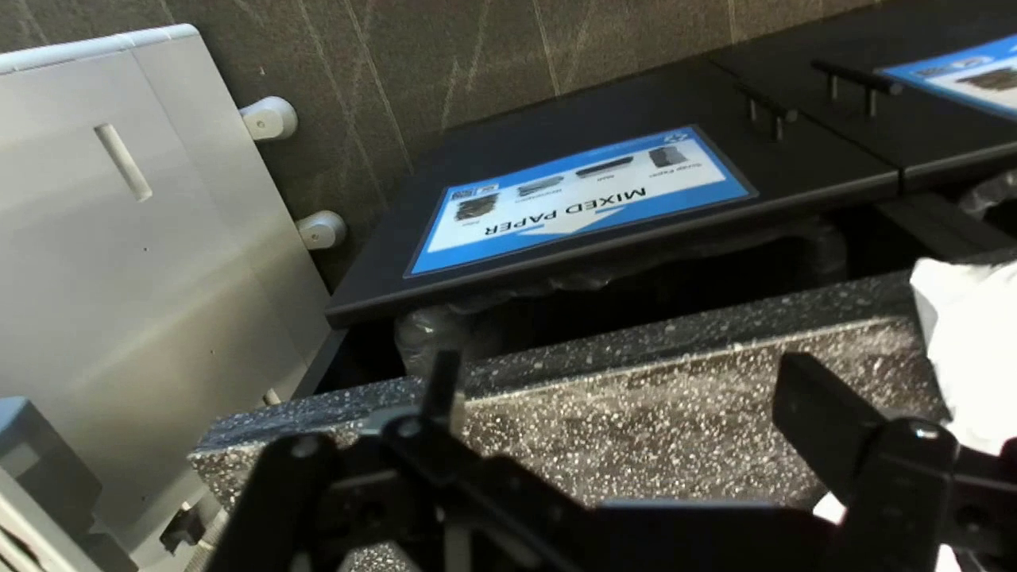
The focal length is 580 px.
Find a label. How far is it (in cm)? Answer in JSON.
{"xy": [655, 175], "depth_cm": 53.1}
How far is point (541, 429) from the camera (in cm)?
30.5
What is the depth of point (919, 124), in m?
0.463
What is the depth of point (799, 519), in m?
0.093
